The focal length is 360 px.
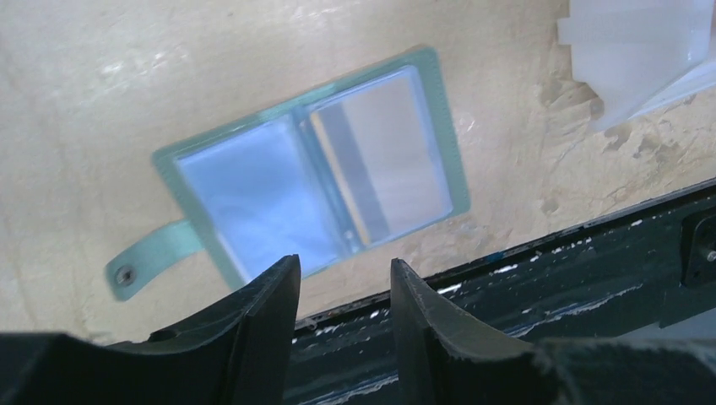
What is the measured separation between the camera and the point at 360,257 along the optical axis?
0.240 meters

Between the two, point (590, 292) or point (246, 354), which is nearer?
point (246, 354)

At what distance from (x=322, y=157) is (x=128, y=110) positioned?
0.098 m

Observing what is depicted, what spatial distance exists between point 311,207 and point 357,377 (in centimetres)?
14.6

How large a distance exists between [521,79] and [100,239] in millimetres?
258

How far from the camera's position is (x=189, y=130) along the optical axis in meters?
0.187

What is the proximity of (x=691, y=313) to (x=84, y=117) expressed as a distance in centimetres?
49.3

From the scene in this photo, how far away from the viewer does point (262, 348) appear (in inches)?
3.53

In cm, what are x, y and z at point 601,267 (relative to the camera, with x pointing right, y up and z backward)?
(19.2, -4.9, -29.0)

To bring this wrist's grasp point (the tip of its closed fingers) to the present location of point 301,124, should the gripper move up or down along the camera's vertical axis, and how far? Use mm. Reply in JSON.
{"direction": "up", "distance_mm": 68}

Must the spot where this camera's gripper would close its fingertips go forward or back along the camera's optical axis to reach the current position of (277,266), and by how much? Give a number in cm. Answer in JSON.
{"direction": "back", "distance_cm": 2.1}

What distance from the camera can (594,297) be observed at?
299 millimetres

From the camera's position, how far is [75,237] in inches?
7.62

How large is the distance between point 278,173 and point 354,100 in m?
0.058

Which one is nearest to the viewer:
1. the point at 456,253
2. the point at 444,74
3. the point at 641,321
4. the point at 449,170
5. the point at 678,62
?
the point at 678,62

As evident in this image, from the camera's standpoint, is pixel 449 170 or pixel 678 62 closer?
pixel 678 62

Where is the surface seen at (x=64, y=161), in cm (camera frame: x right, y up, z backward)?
(-14.9, 2.2, -17.9)

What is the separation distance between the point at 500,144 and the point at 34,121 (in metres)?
0.251

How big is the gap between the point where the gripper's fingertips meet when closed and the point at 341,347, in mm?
137

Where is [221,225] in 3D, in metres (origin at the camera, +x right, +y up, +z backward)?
(-0.081, -0.011, -0.206)

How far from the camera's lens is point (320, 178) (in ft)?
0.681

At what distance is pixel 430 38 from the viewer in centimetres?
19.6

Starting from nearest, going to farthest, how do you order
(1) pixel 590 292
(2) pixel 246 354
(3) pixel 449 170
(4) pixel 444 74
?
(2) pixel 246 354 < (4) pixel 444 74 < (3) pixel 449 170 < (1) pixel 590 292

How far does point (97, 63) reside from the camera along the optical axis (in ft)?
0.547

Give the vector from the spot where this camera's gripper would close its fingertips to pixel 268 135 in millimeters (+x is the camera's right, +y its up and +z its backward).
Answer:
(-42, 62, -45)

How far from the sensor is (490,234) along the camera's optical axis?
25.7cm

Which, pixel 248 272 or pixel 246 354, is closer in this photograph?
pixel 246 354
